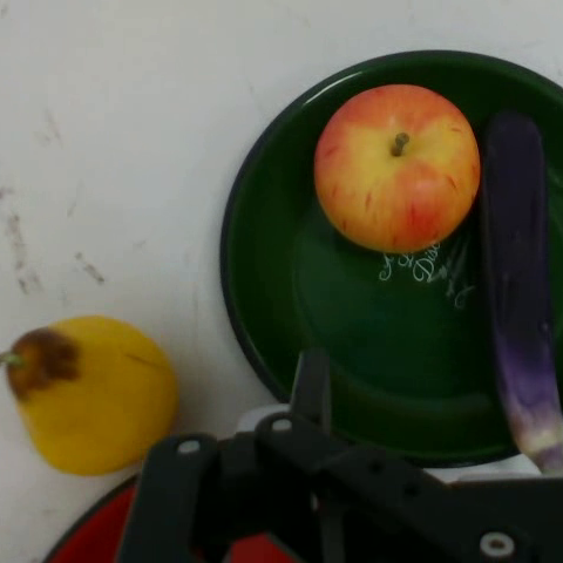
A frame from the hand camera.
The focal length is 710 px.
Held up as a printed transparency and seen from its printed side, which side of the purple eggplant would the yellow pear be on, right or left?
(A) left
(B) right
A
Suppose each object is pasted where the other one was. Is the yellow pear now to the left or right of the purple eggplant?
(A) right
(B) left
A
